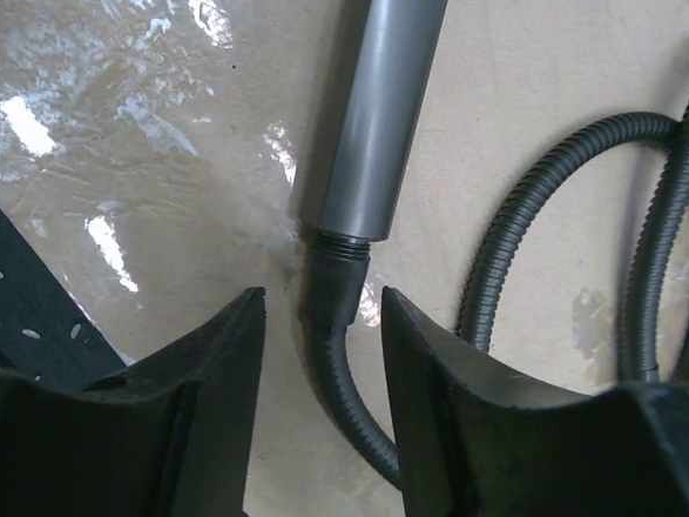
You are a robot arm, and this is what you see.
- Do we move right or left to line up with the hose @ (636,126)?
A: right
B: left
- A
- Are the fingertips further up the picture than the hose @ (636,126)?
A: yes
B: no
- B
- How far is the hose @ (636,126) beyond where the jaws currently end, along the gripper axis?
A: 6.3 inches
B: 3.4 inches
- B
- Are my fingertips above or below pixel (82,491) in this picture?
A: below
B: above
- B
